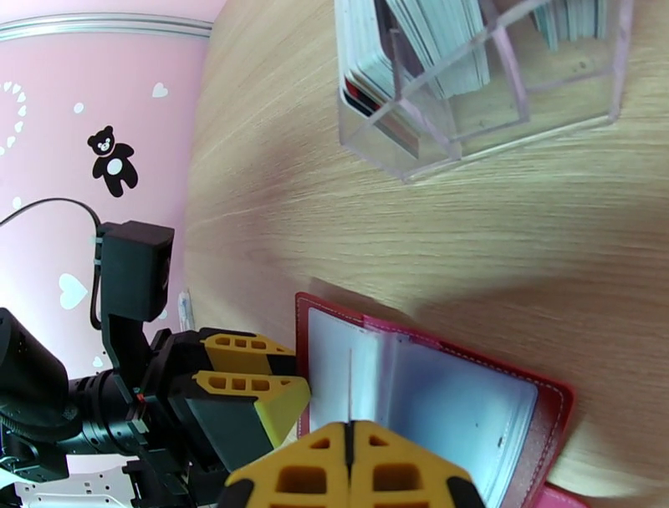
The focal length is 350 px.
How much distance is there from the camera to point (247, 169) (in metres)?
0.31

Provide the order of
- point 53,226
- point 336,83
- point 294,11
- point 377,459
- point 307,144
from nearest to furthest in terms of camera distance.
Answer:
1. point 377,459
2. point 336,83
3. point 307,144
4. point 294,11
5. point 53,226

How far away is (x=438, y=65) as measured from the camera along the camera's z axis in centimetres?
7.4

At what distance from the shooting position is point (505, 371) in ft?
0.34

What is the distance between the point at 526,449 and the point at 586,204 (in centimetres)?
8.1

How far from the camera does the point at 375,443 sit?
78mm

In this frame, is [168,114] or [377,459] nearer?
[377,459]

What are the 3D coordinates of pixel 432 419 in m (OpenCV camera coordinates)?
(0.035, 0.062, 0.128)

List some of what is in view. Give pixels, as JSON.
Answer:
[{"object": "clear rack", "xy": [477, 109]}]

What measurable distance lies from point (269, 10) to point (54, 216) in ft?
1.77

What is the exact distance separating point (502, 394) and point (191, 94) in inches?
28.33

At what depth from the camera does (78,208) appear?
19.87 inches

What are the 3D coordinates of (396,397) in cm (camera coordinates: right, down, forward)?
(2.2, 5.8, 14.4)

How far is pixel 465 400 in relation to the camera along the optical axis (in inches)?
4.52

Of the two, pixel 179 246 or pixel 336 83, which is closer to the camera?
pixel 336 83

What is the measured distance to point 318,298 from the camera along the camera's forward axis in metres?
0.20

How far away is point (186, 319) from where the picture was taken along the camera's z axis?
520 mm

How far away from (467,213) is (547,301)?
0.04 metres
